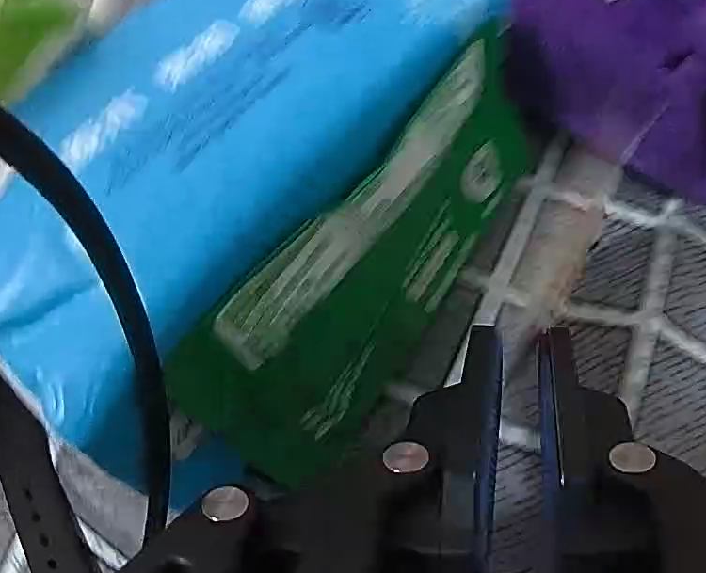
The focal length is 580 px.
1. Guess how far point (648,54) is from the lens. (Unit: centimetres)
16.9
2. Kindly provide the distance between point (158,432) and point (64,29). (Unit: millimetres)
107
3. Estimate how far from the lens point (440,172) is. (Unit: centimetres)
13.9
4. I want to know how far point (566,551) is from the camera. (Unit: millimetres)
67
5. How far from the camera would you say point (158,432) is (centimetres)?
9.7
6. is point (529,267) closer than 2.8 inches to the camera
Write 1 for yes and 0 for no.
0
